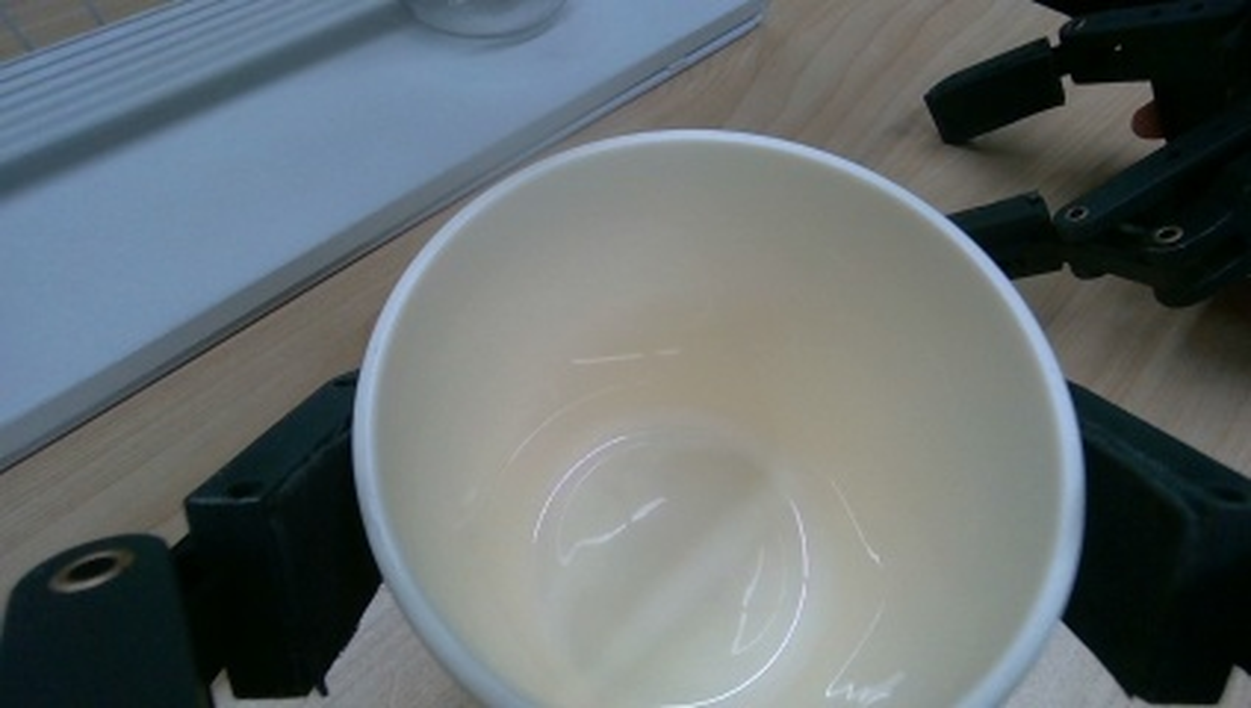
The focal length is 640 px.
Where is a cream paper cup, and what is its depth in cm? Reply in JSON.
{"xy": [709, 429], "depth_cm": 12.1}
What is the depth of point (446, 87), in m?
0.23
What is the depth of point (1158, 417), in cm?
18.3
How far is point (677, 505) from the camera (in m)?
0.12
